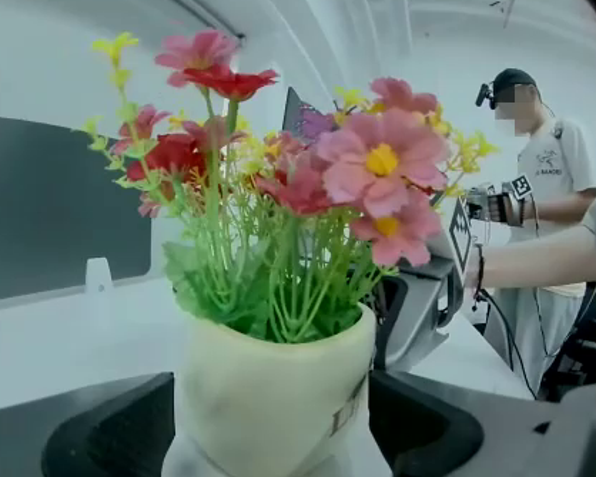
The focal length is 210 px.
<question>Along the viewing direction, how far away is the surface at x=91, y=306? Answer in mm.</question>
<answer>203</answer>
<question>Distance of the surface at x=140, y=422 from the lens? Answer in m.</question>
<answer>0.039</answer>
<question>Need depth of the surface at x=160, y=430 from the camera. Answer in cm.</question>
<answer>4.7</answer>
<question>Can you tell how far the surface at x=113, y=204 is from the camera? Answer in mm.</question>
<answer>283</answer>
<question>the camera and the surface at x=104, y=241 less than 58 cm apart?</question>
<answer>yes</answer>
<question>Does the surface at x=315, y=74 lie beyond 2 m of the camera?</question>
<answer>no</answer>
